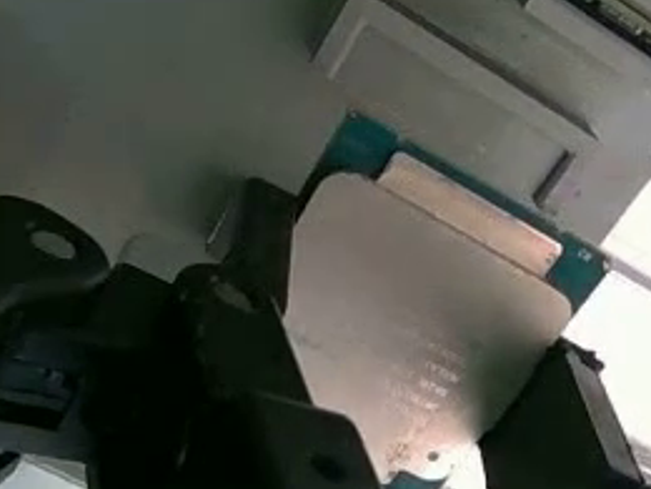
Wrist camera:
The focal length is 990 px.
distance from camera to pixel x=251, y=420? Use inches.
3.4 inches

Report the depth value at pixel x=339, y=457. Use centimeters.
8.7 centimeters

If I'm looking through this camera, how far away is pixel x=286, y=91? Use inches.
8.1 inches

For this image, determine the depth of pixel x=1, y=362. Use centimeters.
10.0 centimeters

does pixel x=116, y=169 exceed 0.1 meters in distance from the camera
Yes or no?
Yes

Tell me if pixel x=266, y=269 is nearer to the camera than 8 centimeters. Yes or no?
No

